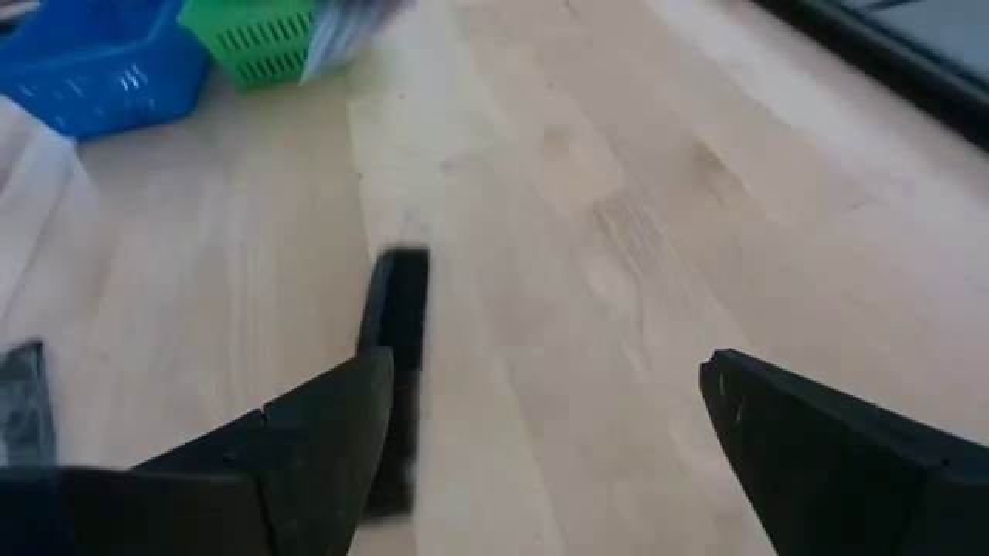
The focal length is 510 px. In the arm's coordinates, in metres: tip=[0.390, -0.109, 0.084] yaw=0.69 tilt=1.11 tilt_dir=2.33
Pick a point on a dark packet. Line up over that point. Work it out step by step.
Dark packet: at (399, 315)
Spot straight below the gripper: (564, 502)
Offset right in the picture: about -0.067 m
Offset up in the picture: about 0.080 m
Picture right, in the arm's axes = (cos(yaw), sin(yaw)) = (cos(0.69), sin(0.69)) = (0.771, 0.637)
Picture up, in the arm's axes = (-sin(yaw), cos(yaw)) = (-0.637, 0.771)
Move = offset right * picture right + offset up * picture up = -0.067 * (0.771, 0.637) + 0.080 * (-0.637, 0.771) = (-0.103, 0.019) m
New position = tip + move = (0.390, -0.109) + (-0.103, 0.019) = (0.287, -0.090) m
Length of the move = sqrt((-0.103)^2 + 0.019^2) = 0.105 m
Lined up to begin with (within 0.02 m)? 0.105 >= 0.02, so no
